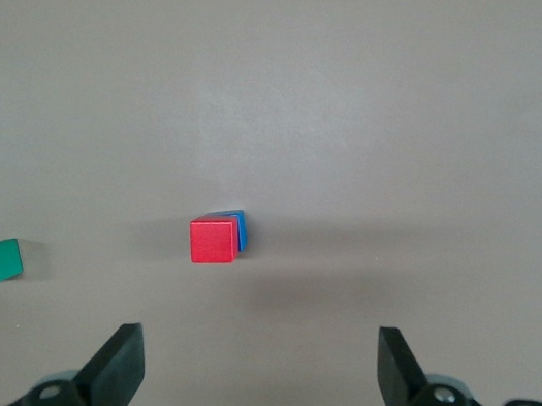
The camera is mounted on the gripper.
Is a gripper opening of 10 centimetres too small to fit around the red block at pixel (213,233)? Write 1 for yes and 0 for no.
0
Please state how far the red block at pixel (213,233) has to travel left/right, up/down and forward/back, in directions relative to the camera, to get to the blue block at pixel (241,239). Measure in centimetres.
2.5 right / 1.3 down / 5.6 forward
